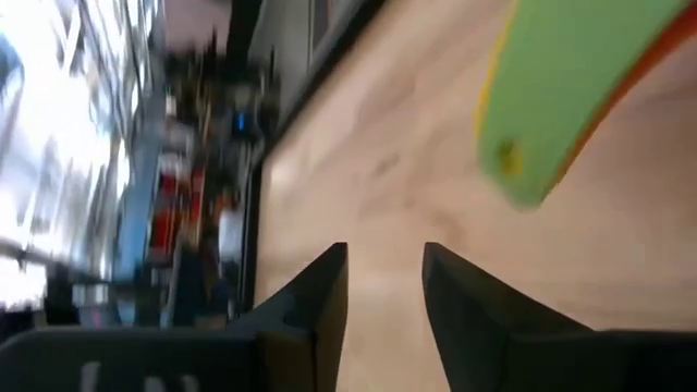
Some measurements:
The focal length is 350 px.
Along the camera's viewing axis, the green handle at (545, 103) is 8 centimetres out.
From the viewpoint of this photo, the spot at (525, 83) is 9 centimetres away.
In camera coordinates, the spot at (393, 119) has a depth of 27 centimetres.
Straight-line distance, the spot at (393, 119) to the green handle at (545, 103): 20 centimetres.
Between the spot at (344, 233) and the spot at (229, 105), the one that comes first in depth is the spot at (344, 233).
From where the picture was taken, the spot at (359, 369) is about 28 centimetres away.
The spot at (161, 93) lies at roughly 423 centimetres from the camera.
